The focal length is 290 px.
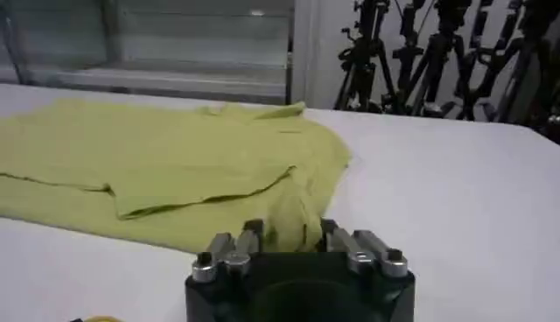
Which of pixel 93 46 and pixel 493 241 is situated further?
pixel 93 46

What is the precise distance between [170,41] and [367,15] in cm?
90.8

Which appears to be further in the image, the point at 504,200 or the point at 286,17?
the point at 286,17

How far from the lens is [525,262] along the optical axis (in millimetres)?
207

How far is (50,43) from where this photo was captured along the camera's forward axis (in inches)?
42.86

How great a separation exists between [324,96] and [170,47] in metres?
0.77

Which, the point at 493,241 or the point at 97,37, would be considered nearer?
the point at 493,241

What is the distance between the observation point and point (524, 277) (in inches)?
7.68

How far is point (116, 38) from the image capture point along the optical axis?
54.15 inches

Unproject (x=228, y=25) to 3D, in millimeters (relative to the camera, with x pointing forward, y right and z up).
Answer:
(1273, -242, 620)

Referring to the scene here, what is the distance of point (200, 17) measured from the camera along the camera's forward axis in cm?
127.7

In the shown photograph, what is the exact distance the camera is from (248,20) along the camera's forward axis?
124.9 centimetres

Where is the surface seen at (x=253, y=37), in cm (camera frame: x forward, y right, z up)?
(127.7, -13.4, 57.1)

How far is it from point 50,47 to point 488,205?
144.1 centimetres

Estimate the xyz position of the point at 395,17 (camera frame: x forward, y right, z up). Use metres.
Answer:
(1.271, 0.493, 0.656)

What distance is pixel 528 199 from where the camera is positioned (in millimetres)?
278

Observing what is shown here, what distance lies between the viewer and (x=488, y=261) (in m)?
0.21

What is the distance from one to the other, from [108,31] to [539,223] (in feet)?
5.47

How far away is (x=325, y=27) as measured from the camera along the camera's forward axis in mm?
1326

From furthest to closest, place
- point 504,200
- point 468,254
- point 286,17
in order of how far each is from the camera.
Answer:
point 286,17 > point 504,200 > point 468,254

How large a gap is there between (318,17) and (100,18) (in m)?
1.00

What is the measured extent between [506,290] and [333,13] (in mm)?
1358

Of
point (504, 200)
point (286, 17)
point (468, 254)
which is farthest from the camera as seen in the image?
point (286, 17)
